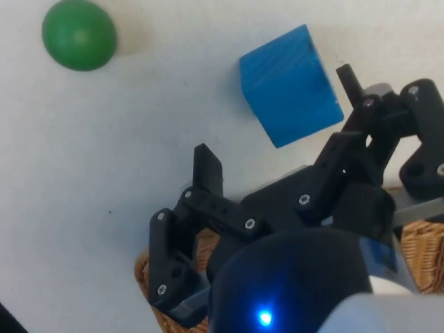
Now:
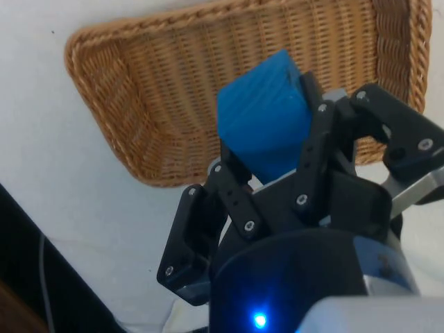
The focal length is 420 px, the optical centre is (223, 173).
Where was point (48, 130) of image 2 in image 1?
[85, 287]
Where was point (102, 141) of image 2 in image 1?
[141, 297]
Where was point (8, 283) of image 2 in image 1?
out of view
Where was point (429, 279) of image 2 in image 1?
out of view
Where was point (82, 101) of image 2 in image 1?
[128, 266]
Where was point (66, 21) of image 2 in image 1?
[126, 206]
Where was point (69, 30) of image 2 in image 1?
[128, 212]
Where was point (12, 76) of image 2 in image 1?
[56, 245]
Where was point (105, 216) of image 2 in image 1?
out of view
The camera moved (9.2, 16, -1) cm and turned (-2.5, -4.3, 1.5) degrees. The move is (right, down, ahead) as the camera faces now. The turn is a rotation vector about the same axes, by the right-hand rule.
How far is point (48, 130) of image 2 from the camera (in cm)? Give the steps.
Same point in image 1: (85, 287)
Lens distortion: small
Corrected for the turn = (85, 287) rotated by (2.5, 4.3, -1.5) degrees = (123, 268)
Shift in y = 268 - 130 = 138 px
Pixels from centre = 268 - 173 = 95 px
Depth = (focal length * move down - pixels from centre * move ahead) / shift = (420 * 16 - 95 * (-1)) / 138 = (6720 - (-95)) / 138 = 6815 / 138 = 49.4 cm
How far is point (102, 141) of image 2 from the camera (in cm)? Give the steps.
Same point in image 1: (141, 297)
Lens distortion: small
Corrected for the turn = (141, 297) rotated by (2.5, 4.3, -1.5) degrees = (177, 278)
Shift in y = 278 - 141 = 137 px
Pixels from centre = 278 - 173 = 105 px
Depth = (focal length * move down - pixels from centre * move ahead) / shift = (420 * 16 - 105 * (-1)) / 137 = (6720 - (-105)) / 137 = 6825 / 137 = 49.8 cm
